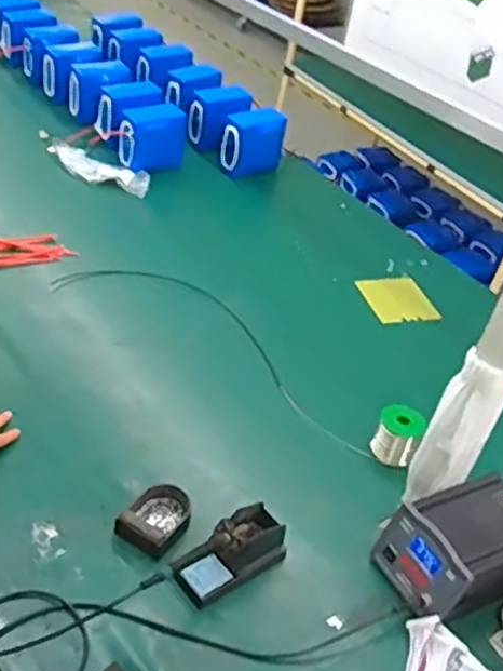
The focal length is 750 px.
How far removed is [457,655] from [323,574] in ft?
0.606

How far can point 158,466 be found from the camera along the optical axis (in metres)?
1.051

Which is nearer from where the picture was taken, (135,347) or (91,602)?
(91,602)

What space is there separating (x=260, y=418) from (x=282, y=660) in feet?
1.510

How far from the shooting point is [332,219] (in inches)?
67.69

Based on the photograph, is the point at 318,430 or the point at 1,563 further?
the point at 318,430

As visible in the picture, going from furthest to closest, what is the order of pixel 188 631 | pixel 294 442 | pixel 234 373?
pixel 234 373 > pixel 294 442 > pixel 188 631

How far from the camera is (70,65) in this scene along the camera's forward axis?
1.891m

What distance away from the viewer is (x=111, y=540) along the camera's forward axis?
96.5 centimetres

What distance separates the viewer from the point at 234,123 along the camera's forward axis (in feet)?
5.655

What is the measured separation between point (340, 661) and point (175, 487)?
1.003 ft

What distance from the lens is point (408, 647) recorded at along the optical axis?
0.915 meters

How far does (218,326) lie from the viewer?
1.439 m

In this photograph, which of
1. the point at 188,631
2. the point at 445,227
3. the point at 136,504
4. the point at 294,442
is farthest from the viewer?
the point at 445,227

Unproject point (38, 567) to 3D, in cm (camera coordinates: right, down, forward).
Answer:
(-26.9, 29.3, 91.5)

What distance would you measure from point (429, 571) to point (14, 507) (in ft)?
1.778

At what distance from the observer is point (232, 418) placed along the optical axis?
1.249 m

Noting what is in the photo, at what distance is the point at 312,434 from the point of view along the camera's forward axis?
1.242m

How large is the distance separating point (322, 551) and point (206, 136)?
1135 mm

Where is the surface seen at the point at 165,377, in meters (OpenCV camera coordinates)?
(-0.152, 0.075, 1.294)

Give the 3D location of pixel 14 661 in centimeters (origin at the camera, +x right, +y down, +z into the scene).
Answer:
(-26.9, 36.9, 82.0)

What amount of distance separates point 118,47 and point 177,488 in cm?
140.6
